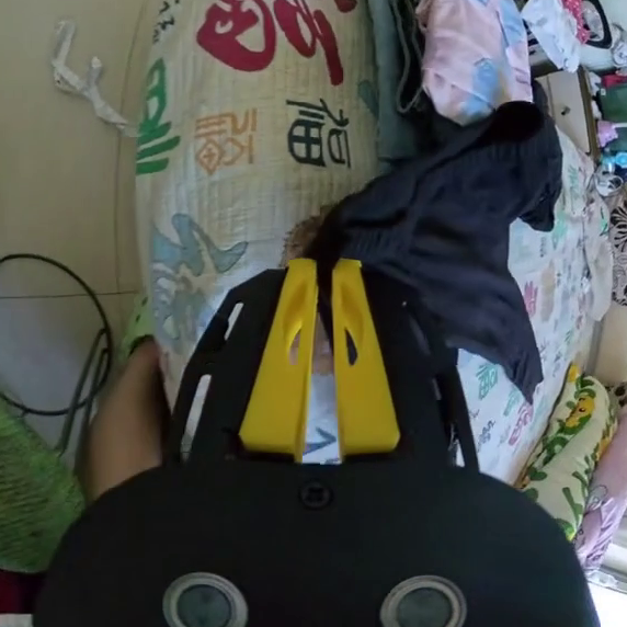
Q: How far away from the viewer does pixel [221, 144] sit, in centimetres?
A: 24.5
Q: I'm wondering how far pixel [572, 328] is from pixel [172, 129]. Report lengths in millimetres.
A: 1464
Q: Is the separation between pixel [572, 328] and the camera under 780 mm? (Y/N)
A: N
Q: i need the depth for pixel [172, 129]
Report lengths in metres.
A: 0.259
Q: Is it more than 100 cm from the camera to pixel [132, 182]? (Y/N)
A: N
